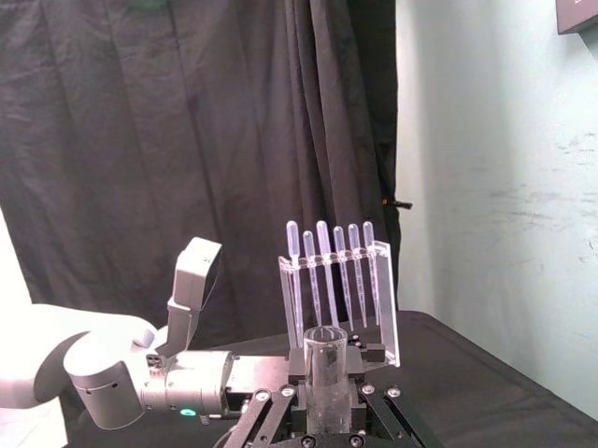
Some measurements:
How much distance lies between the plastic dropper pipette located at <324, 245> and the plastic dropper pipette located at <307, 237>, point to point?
1.1 in
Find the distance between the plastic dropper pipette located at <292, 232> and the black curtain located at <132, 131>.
34.7 in
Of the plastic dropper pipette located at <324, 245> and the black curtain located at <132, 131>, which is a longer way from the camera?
the black curtain
